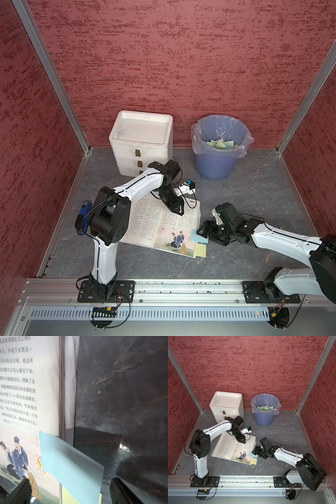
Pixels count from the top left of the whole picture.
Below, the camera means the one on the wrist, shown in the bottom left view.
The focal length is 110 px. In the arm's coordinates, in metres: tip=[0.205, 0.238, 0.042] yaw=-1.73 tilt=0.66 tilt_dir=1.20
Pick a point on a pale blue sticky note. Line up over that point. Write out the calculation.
Pale blue sticky note: pixel (67, 470)
Spot straight below the gripper: (89, 462)
Error right in the image ≈ -0.021 m
Error up in the image ≈ -0.013 m
Image right, in the arm's axes = (cos(yaw), sin(yaw)) = (cos(-1.73), sin(-1.73)) = (-0.159, -0.987)
Image up, in the arm's axes = (-sin(yaw), cos(yaw)) = (0.987, -0.159)
Move = error right × image right + error up × image up = -0.021 × (-0.159, -0.987) + (-0.013) × (0.987, -0.159) = (-0.009, 0.023) m
New position = tip + move = (0.205, 0.238) + (-0.009, 0.023) = (0.196, 0.261) m
Length of the move = √((-0.009)² + 0.023²) = 0.025 m
Lined up to begin with (within 0.02 m)? 0.025 ≥ 0.02, so no
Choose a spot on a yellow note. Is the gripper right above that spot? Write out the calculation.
Yellow note: pixel (77, 503)
Spot straight below the gripper: (89, 462)
Error right in the image ≈ -0.010 m
Error up in the image ≈ -0.061 m
Image right, in the arm's axes = (cos(yaw), sin(yaw)) = (cos(-1.73), sin(-1.73)) = (-0.159, -0.987)
Image up, in the arm's axes = (-sin(yaw), cos(yaw)) = (0.987, -0.159)
Move = error right × image right + error up × image up = -0.010 × (-0.159, -0.987) + (-0.061) × (0.987, -0.159) = (-0.059, 0.020) m
New position = tip + move = (0.205, 0.238) + (-0.059, 0.020) = (0.146, 0.258) m
Length of the move = √((-0.059)² + 0.020²) = 0.062 m
Lined up (within 0.02 m)? 0.062 ≥ 0.02, so no
